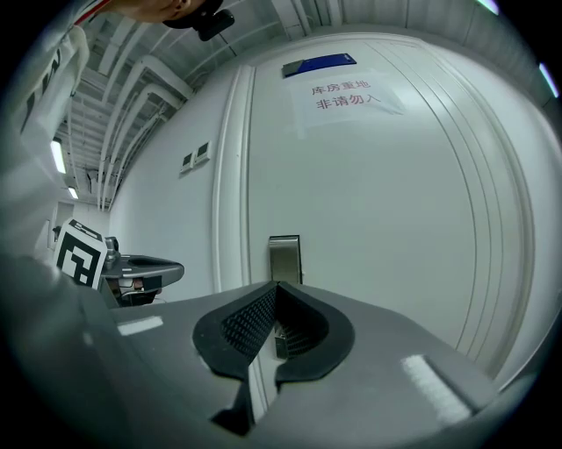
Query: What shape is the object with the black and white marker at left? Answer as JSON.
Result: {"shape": "cube"}
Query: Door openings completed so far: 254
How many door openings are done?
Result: 254 door openings
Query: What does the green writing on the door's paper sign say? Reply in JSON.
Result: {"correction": "The writing is red, not green", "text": "库房重地 非请勿入"}
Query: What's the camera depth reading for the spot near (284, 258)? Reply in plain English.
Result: That's 27.4 cm.
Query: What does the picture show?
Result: A wide-angle view over a gripper facing a large white door with a metal handle and a paper sign, with another gripper bearing a black and white marker at the left.
